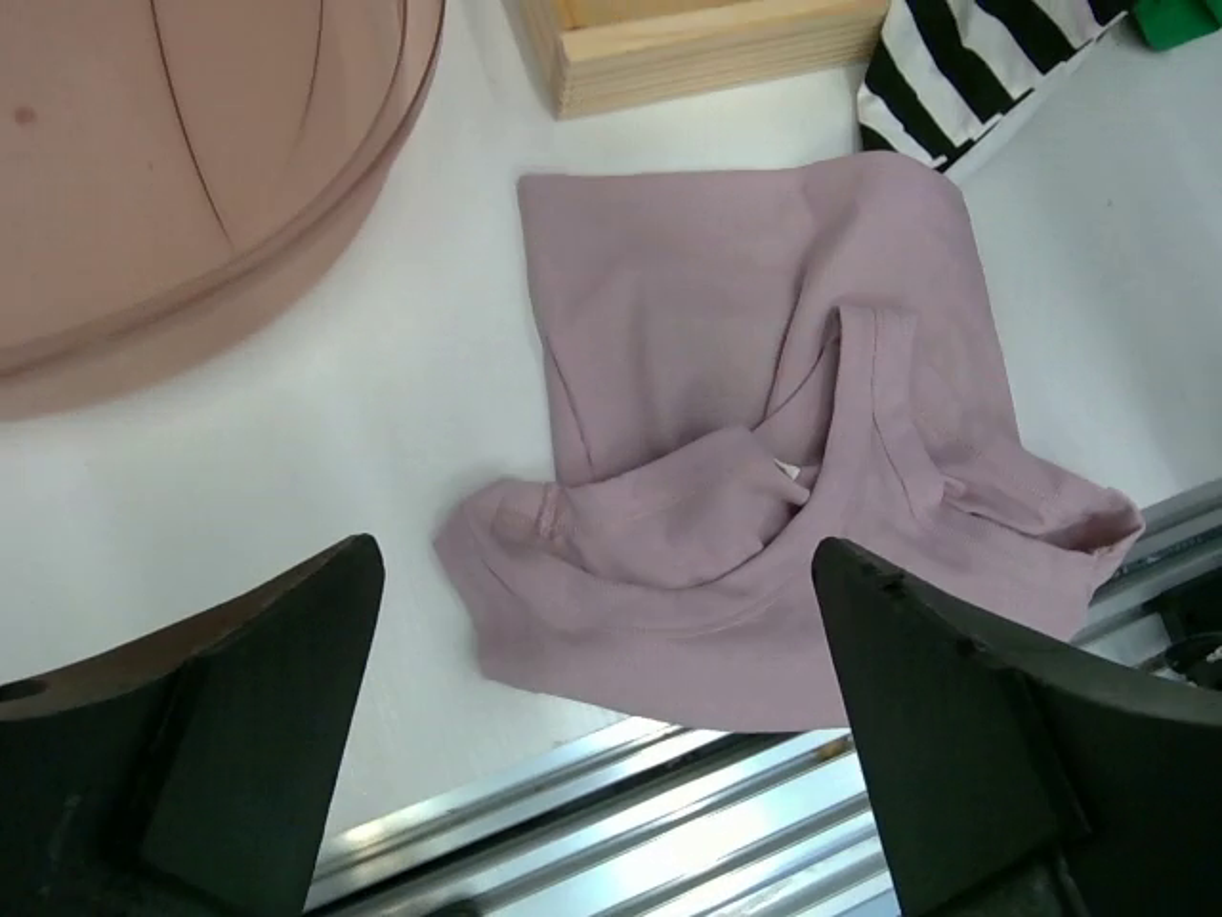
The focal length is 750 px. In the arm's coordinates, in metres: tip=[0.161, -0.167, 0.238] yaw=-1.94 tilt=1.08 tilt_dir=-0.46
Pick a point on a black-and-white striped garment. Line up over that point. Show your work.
Black-and-white striped garment: pixel (951, 67)
Where the gripper would land: (528, 592)
Offset right in the image ≈ 0.231 m
Offset up in the image ≈ 0.305 m
Image right, in the arm's axes = (cos(yaw), sin(yaw)) = (cos(-1.94), sin(-1.94)) = (-0.361, -0.933)
Image up, in the arm's axes = (-sin(yaw), cos(yaw)) = (0.933, -0.361)
Move = offset right × image right + offset up × image up = 0.231 × (-0.361, -0.933) + 0.305 × (0.933, -0.361) = (0.201, -0.326) m
Goal = tip + move = (0.161, -0.167) + (0.201, -0.326) = (0.362, -0.493) m
Length of the move = √(0.201² + (-0.326)²) = 0.383 m
Already lined up (within 0.02 m)? 0.383 ≥ 0.02, so no
